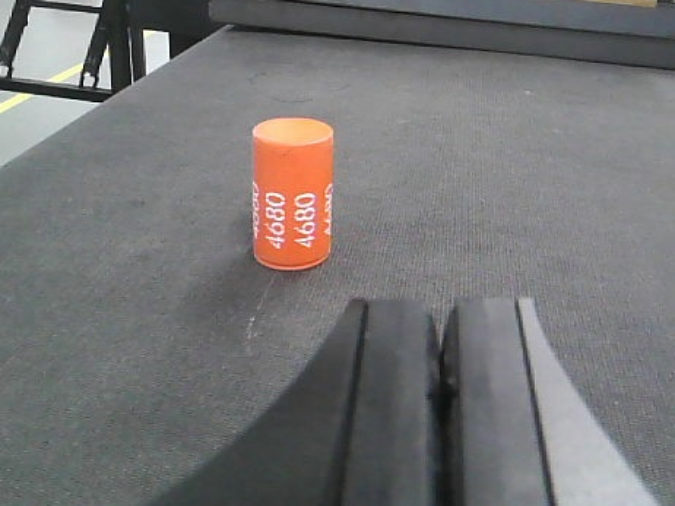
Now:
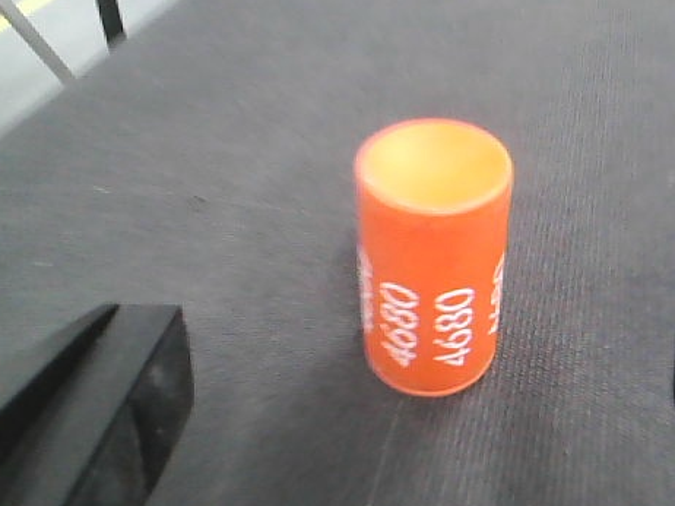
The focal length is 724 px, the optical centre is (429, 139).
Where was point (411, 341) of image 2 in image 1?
[281, 229]
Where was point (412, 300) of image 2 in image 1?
[282, 201]
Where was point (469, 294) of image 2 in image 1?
[312, 198]
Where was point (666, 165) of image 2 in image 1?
[438, 181]
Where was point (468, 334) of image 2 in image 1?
[312, 225]
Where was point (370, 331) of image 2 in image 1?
[257, 233]
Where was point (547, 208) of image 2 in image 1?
[364, 200]
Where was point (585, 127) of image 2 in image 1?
[391, 166]
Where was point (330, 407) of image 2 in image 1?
[237, 275]
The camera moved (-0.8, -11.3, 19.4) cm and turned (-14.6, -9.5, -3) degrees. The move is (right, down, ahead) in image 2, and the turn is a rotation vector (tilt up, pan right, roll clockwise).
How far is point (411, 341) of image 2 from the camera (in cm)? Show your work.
In image 1: (281, 229)
Lens distortion: small
Without the rotation = (281, 229) rotated by (14.6, 9.5, 3) degrees = (404, 39)
Disparity in y = 39 - 341 = -302 px
Pixels from centre = 39 - 139 = -100 px
Depth = (focal length * move down - pixels from centre * move ahead) / disparity = (724 * (-11.3) - (-100) * 19.4) / (-302) = (-8181.2 - (-1940)) / (-302) = -6241.2 / (-302) = 20.7 cm
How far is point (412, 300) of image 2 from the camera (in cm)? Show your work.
In image 1: (282, 201)
Lens distortion: small
Without the rotation = (282, 201) rotated by (14.6, 9.5, 3) degrees = (405, 11)
Disparity in y = 11 - 300 = -289 px
Pixels from centre = 11 - 139 = -128 px
Depth = (focal length * move down - pixels from centre * move ahead) / disparity = (724 * (-11.3) - (-128) * 19.4) / (-289) = (-8181.2 - (-2483.2)) / (-289) = -5698 / (-289) = 19.7 cm
